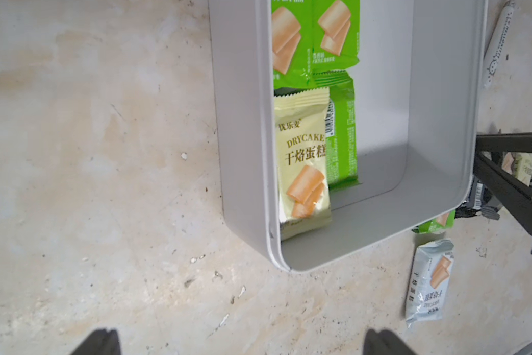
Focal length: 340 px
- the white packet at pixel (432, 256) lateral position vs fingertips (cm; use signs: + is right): 20
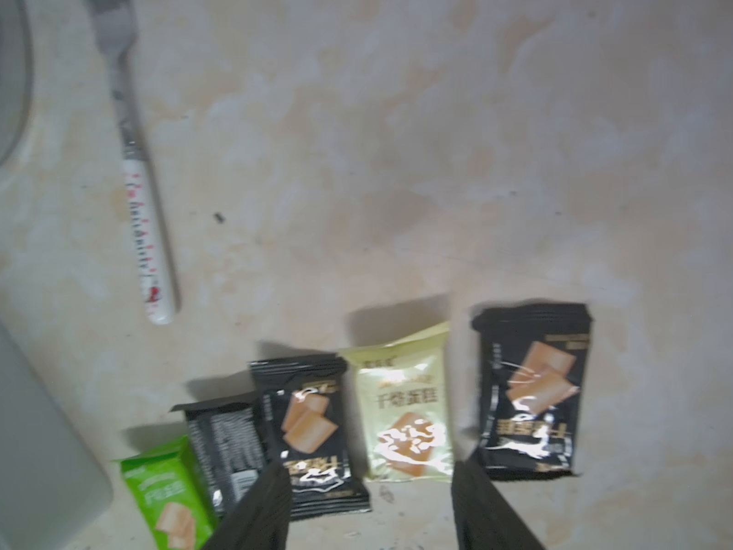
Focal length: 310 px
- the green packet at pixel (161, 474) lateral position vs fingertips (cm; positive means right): -13
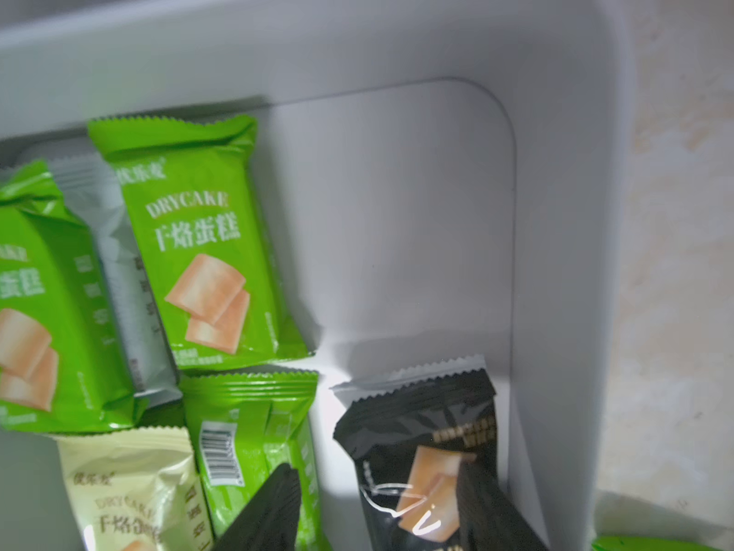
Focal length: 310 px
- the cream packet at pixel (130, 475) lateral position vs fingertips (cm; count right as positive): -9
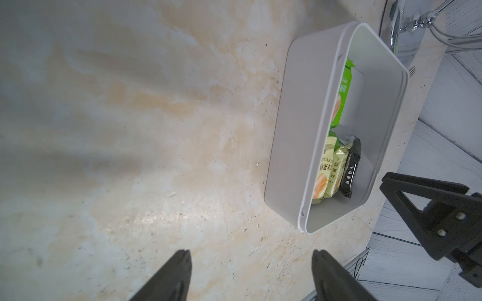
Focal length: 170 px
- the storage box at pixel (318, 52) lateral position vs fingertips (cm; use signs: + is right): 6
